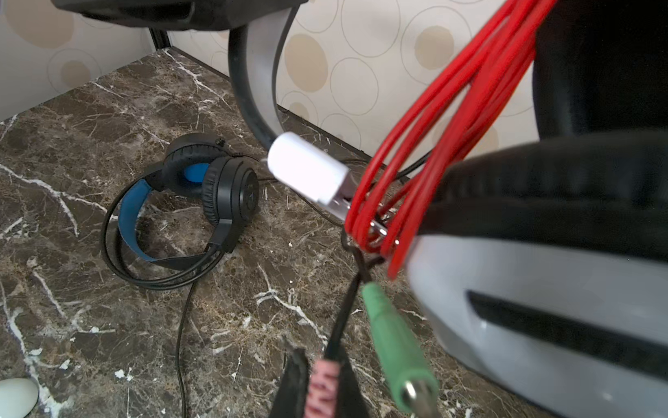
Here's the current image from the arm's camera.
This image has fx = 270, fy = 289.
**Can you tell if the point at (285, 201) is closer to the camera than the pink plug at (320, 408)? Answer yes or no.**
No.

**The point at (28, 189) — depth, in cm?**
~40.4 cm.

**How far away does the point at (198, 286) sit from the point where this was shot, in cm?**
~37.4 cm.

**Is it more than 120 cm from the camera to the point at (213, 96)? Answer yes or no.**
No.

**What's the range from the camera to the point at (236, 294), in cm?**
~37.9 cm.

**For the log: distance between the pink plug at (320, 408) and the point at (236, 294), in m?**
~0.346 m.

